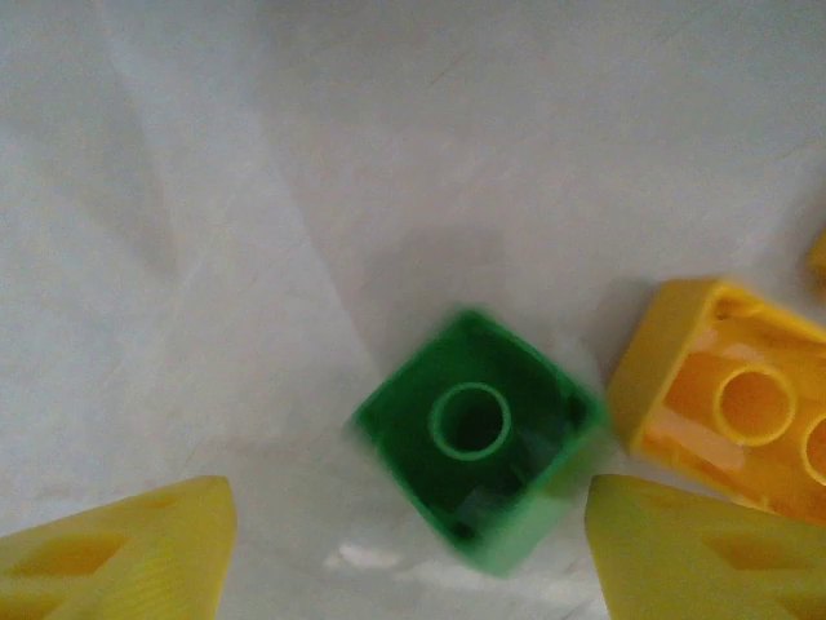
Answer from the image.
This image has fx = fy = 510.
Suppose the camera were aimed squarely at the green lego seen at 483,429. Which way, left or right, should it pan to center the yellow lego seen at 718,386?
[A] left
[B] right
B
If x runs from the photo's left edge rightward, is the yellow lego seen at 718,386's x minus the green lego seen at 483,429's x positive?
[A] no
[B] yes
B
